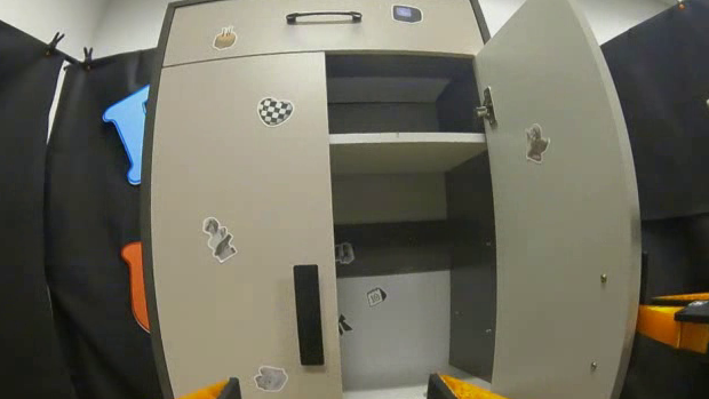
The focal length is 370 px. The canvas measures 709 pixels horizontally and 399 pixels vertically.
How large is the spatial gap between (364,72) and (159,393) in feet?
3.34

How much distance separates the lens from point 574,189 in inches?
11.87

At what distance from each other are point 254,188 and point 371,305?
16.45 inches

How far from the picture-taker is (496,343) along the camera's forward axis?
1.532 feet

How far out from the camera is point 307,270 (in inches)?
17.05

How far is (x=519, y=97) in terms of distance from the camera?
1.280 ft

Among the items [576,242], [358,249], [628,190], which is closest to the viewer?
[628,190]

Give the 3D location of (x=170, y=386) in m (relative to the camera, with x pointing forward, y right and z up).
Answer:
(0.404, -0.258, -0.295)

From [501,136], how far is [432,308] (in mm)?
463

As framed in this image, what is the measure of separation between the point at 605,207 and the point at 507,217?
0.19 m

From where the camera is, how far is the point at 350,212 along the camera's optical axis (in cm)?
74.7

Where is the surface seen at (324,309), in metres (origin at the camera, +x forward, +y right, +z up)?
(0.437, -0.037, -0.156)

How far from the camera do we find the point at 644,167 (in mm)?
826

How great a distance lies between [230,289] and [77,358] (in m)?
0.78

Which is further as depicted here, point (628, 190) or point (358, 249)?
point (358, 249)

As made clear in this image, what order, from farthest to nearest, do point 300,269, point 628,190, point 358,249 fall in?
1. point 358,249
2. point 300,269
3. point 628,190

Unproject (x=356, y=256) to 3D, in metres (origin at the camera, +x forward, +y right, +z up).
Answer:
(0.738, 0.004, -0.132)

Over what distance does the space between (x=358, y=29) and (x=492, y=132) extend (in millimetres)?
262

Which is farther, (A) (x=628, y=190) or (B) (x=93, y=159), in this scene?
(B) (x=93, y=159)

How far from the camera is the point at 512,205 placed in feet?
1.41

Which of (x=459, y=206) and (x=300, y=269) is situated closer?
(x=300, y=269)

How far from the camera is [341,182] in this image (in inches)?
29.58

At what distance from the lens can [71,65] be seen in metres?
0.85
